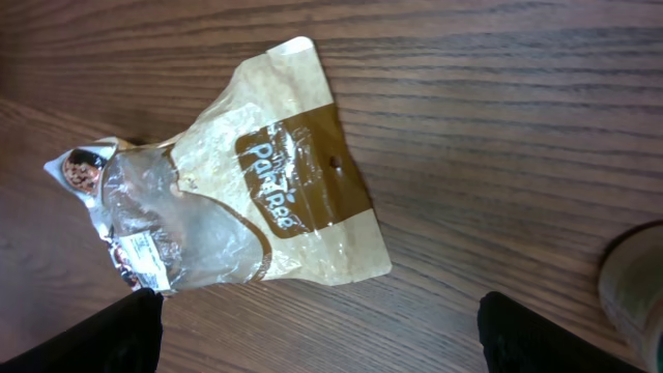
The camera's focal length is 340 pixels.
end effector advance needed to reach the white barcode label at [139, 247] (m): 0.135
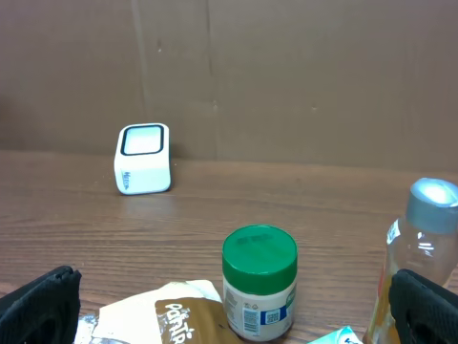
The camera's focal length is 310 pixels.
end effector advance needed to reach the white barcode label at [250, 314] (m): 0.108
